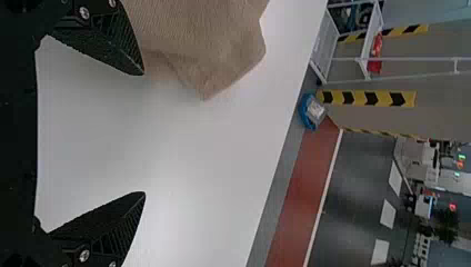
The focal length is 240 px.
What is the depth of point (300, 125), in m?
2.217
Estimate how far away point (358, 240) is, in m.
4.337
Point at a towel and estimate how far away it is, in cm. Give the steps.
Pixel: (214, 60)
Edges: (143, 49), (264, 49)
Size in pixels = 264 - 143 = 121 px
Physical size ≈ 15.1 cm
Depth = focal length · physical size / size in pixels = 240 · 15.1 / 121 = 30.0 cm
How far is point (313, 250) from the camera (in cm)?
282.6
